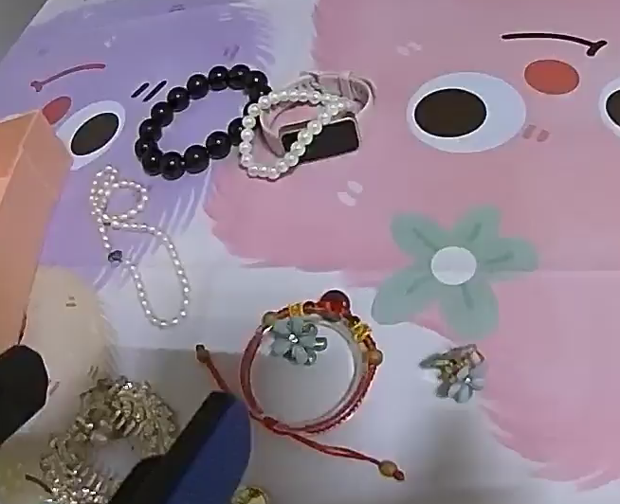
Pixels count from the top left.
The spot at pixel (56, 141) is how far from the camera? I need it in millimeters. Leave out the unit.
=> 352
Of the spot at pixel (415, 81) and the spot at pixel (359, 409), which lies nearer to the camera?
=> spot at pixel (359, 409)
Between the spot at pixel (460, 373) and the spot at pixel (388, 141), which is at greater depth?
=> spot at pixel (388, 141)
Need to know the nearer one: the spot at pixel (596, 299) or the spot at pixel (365, 129).
=> spot at pixel (596, 299)
